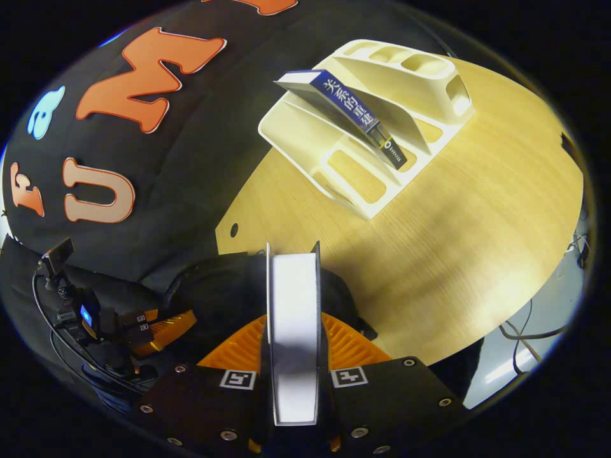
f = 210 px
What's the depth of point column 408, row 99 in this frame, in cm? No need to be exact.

Estimated at 26 cm.

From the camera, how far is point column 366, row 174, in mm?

It's roughly 358 mm from the lens.

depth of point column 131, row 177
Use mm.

I'd estimate 439 mm.

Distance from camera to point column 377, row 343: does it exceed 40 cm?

no

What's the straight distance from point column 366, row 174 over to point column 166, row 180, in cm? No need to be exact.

About 58 cm apart.

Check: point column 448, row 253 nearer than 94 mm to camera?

no

